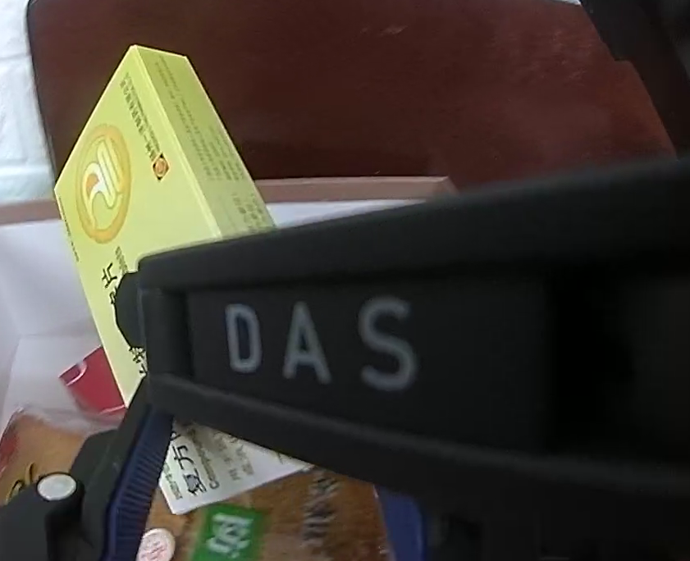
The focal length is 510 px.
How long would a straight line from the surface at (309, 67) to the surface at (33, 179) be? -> 23.4 centimeters
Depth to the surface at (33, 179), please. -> 34.0 centimeters
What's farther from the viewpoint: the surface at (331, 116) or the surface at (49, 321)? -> the surface at (331, 116)
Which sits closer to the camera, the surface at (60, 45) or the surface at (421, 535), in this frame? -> the surface at (421, 535)
